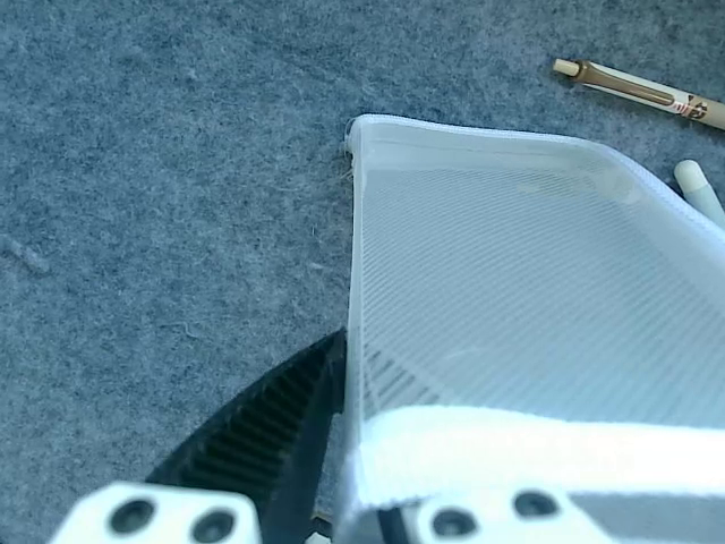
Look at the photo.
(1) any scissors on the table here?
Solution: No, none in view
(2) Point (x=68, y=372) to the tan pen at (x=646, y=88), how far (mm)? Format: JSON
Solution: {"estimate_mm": 330}
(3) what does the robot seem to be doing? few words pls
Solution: Gripping or handling a mesh pouch
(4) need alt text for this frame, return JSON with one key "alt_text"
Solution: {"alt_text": "Wrist camera view of a gripper at a white mesh pouch on a grey-blue felt surface, with pens at the right edge"}
